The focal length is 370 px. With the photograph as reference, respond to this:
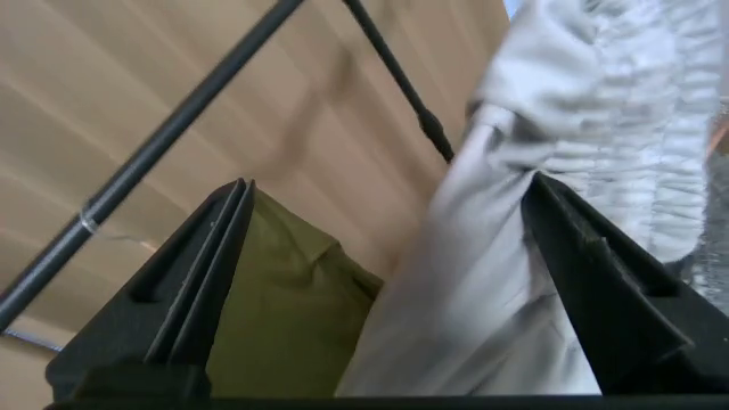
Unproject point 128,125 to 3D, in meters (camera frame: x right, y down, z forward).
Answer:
(-0.290, -0.097, 0.453)

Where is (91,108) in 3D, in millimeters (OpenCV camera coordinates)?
(-314, -111, 425)

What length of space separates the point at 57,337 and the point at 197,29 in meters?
0.428

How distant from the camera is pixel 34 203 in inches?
16.03

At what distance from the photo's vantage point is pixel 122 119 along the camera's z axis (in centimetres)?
44.7

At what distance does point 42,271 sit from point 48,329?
19.6cm

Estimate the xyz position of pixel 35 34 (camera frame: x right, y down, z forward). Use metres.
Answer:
(-0.339, -0.176, 0.380)

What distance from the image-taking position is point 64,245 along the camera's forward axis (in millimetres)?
318

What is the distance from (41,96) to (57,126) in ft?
0.111

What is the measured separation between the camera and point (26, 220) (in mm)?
404

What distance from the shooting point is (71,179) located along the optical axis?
1.404ft

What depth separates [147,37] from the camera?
1.477 ft

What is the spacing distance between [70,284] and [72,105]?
0.217 m

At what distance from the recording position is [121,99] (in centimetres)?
44.3

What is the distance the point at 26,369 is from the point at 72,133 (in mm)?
281

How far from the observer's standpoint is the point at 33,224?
1.340ft

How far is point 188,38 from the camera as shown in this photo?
0.480 meters

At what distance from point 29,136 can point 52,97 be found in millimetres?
49
